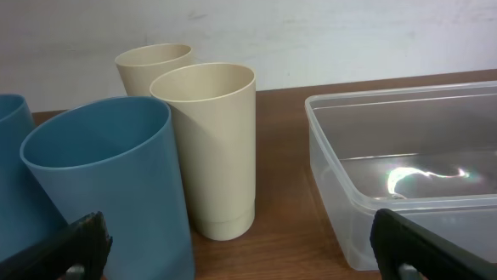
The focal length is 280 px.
left or right of the jaws: the container near (206, 91)
left
Give the distance from the end effector fingertips to the blue cup near (101, 168). I need it in mm.
104 millimeters
Distance from the jaw tips to the container near (206, 91) along the approach axis (mm)?
207 millimeters
